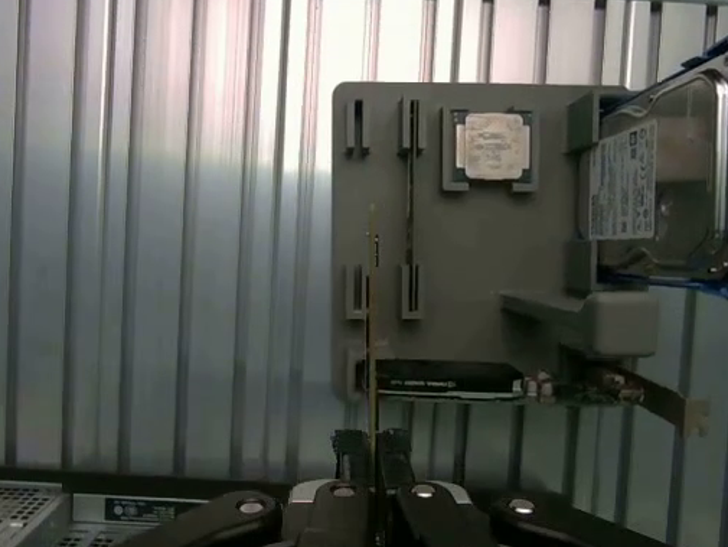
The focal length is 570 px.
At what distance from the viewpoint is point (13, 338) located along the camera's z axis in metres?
0.382

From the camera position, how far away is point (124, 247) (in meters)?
0.385

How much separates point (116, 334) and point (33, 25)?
22.1 centimetres

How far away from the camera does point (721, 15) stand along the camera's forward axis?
40.9 cm

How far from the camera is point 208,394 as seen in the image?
0.391m

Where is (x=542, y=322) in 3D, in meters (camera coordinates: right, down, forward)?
(0.123, 0.034, 0.397)

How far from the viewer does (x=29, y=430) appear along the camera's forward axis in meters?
0.383

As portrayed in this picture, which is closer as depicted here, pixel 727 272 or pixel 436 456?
pixel 727 272

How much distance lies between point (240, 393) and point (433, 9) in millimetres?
301

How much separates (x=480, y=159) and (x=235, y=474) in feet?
0.894

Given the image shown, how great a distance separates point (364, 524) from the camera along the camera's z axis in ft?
0.312

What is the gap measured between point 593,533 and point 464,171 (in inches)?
12.09

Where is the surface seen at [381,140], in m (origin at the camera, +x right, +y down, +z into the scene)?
(0.012, -0.090, 0.386)

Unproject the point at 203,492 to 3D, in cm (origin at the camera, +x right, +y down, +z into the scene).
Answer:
(-10.8, 14.8, 37.7)

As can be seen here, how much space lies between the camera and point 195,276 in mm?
389

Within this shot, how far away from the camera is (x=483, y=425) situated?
16.02 inches

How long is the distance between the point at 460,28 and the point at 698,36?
0.170 metres

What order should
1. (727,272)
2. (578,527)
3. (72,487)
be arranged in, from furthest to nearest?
(72,487)
(727,272)
(578,527)

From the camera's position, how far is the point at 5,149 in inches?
14.91

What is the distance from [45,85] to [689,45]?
45.2cm

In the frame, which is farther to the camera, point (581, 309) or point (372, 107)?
point (372, 107)

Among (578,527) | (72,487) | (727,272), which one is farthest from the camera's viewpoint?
(72,487)
